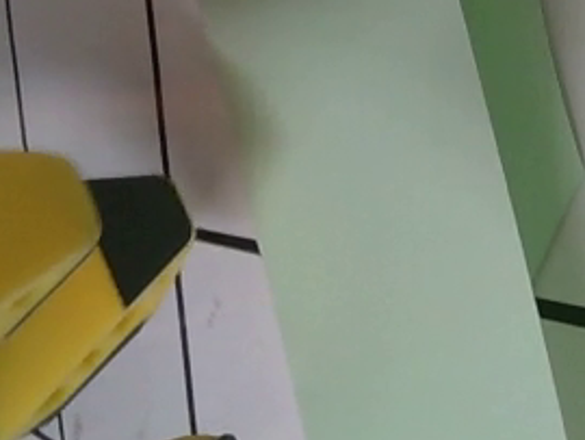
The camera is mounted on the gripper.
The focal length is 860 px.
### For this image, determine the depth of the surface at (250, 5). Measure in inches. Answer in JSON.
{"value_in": 8.2}

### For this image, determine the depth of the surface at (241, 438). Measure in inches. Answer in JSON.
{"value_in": 9.8}

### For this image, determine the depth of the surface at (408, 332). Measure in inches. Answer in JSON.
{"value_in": 7.3}

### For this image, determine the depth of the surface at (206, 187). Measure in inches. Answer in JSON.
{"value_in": 9.4}

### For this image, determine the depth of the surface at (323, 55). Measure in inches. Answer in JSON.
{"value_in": 7.5}

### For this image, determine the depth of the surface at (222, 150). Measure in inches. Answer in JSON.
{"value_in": 9.0}

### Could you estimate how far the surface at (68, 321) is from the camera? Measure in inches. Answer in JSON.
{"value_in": 7.2}

